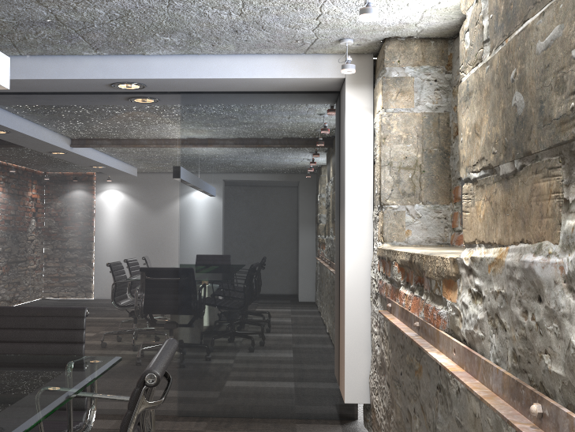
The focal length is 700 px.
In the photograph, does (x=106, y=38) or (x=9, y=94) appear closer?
(x=106, y=38)

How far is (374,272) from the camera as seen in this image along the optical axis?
3820 millimetres

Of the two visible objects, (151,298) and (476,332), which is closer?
(476,332)

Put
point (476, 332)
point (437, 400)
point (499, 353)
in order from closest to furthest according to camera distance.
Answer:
point (499, 353) → point (476, 332) → point (437, 400)

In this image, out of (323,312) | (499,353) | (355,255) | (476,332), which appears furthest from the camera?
(323,312)

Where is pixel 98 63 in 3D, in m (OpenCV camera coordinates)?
(-1.09, -0.88, 3.96)

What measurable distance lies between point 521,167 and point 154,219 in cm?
317

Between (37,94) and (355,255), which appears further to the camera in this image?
(37,94)

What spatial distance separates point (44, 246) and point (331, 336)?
188cm

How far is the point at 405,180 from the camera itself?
143 inches

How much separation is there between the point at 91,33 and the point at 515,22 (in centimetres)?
256

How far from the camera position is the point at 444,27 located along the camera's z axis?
3.47 m

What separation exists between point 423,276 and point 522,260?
1.02m

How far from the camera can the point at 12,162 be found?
4360 millimetres

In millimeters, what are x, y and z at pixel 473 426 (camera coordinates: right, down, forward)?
(473, 536, 1815)

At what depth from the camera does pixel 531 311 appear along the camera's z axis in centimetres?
139

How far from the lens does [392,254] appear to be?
3.07m

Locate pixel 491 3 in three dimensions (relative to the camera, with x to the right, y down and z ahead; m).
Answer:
(0.49, -0.51, 1.69)

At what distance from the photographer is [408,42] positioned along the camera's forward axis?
3.65 m

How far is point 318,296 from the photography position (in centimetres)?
431

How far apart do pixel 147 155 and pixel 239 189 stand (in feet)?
2.04

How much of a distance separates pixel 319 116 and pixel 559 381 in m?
3.25

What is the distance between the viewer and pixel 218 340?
14.1ft
